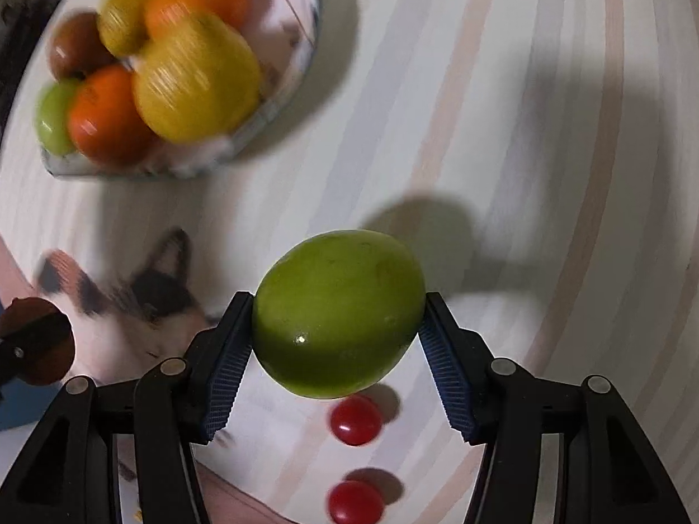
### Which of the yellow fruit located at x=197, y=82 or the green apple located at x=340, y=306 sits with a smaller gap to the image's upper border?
The yellow fruit.

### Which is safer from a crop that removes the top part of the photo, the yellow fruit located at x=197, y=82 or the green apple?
The green apple.

